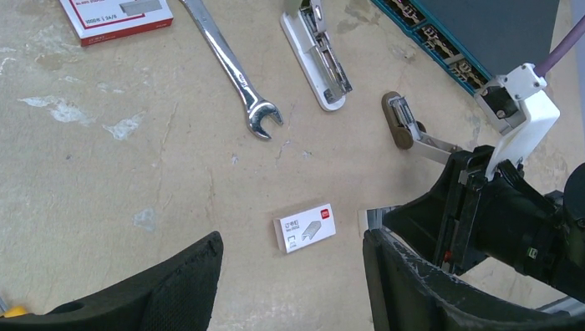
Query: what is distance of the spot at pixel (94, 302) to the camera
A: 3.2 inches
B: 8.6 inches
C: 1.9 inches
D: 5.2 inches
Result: A
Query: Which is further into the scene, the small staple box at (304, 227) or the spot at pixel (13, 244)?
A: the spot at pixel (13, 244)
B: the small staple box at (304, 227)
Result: B
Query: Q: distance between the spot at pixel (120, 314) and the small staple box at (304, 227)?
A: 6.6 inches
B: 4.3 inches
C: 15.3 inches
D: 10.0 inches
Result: D
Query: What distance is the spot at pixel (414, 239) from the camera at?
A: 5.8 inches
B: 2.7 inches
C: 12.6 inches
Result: C
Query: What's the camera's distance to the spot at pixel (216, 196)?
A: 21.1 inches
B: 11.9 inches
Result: B
